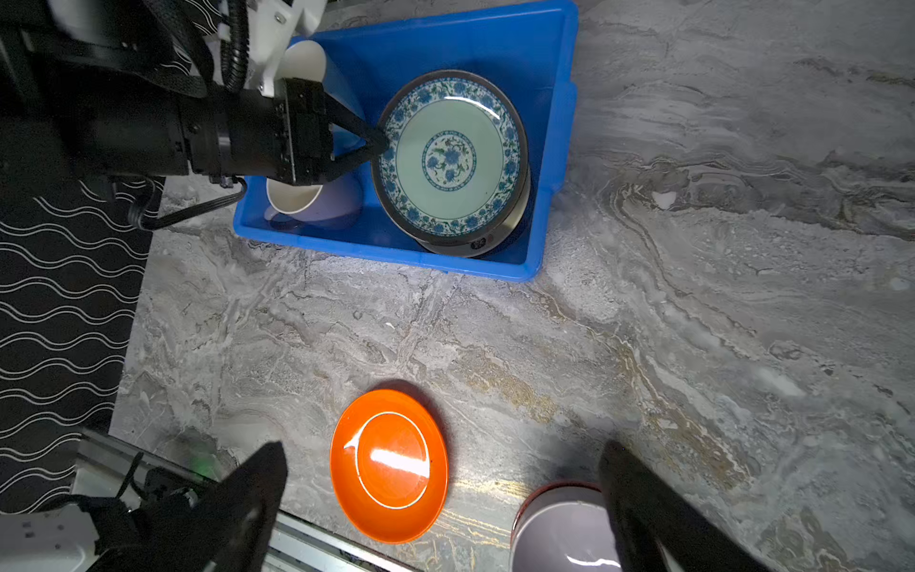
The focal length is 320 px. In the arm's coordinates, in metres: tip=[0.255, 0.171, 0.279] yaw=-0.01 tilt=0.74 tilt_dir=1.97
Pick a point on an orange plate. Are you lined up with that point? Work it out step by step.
Orange plate: pixel (389, 457)
Spot straight below the gripper: (524, 377)
Offset right in the image ≈ -0.160 m
Offset up in the image ≈ -0.089 m
Image right, in the arm's axes = (cos(yaw), sin(yaw)) = (cos(-0.01), sin(-0.01)) = (1.000, -0.010)
Image up, in the arm's axes = (-sin(yaw), cos(yaw)) = (0.010, 1.000)
Move = offset right × image right + offset up × image up = -0.160 × (1.000, -0.010) + (-0.089) × (0.010, 1.000) = (-0.161, -0.087) m
Goal = tip + move = (0.255, 0.171) + (-0.161, -0.087) = (0.094, 0.084) m
Length of the move = √((-0.161)² + (-0.087)²) = 0.183 m
Lined up (within 0.02 m)? 0.183 ≥ 0.02, so no
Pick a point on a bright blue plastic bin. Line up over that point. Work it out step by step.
Bright blue plastic bin: pixel (513, 44)
Spot straight below the gripper: (524, 377)
Offset right in the image ≈ 0.015 m (measured parallel to the ground, though from here the point appears left of the landing spot)
Offset up in the image ≈ 0.320 m
Image right, in the arm's axes = (cos(yaw), sin(yaw)) = (cos(-0.01), sin(-0.01)) = (1.000, -0.010)
Image up, in the arm's axes = (-sin(yaw), cos(yaw)) = (0.010, 1.000)
Move = offset right × image right + offset up × image up = 0.015 × (1.000, -0.010) + 0.320 × (0.010, 1.000) = (0.018, 0.320) m
Goal = tip + move = (0.255, 0.171) + (0.018, 0.320) = (0.273, 0.491) m
Length of the move = √(0.018² + 0.320²) = 0.321 m
Already lined up (within 0.02 m)? 0.321 ≥ 0.02, so no
